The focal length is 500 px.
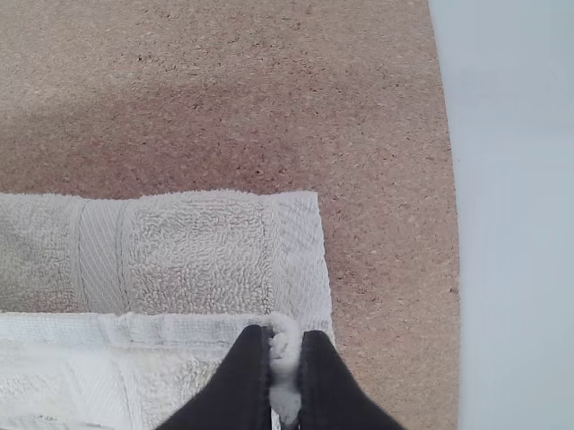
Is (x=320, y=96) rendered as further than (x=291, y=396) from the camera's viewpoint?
Yes

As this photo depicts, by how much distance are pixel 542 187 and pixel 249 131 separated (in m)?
0.13

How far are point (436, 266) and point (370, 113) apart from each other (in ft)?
0.22

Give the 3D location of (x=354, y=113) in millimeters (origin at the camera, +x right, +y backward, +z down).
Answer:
(24, -192, -45)

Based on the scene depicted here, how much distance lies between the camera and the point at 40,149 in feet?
0.61

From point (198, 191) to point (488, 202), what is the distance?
117 mm

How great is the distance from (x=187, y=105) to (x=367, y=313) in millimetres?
107

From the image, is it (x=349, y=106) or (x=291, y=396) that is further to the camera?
(x=349, y=106)

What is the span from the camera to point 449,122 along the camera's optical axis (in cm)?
19.6

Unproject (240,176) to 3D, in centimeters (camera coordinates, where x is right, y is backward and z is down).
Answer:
(-2.0, -18.6, -1.9)

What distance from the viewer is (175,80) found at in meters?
0.19

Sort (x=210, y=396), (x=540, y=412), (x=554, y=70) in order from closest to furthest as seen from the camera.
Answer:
1. (x=210, y=396)
2. (x=540, y=412)
3. (x=554, y=70)

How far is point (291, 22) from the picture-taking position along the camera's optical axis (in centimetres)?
19.8

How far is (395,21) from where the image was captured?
200mm

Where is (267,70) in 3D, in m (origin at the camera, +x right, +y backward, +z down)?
(-0.011, -0.193, -0.064)

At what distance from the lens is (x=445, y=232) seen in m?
0.19

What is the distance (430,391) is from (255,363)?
127 mm

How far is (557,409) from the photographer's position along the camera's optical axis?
0.18 meters

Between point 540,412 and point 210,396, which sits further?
point 540,412

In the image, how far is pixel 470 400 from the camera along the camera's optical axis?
0.585 ft

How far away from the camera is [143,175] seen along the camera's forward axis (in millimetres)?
184

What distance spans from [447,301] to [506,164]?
0.07 metres

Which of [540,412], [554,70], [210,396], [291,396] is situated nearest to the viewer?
[210,396]
